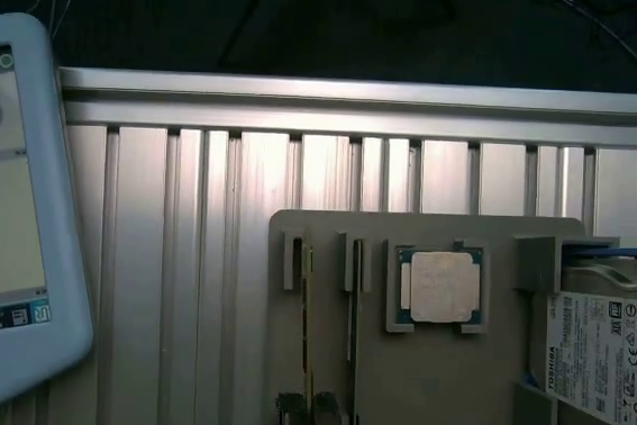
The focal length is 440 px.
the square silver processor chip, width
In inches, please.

Probably around 1.9 in.

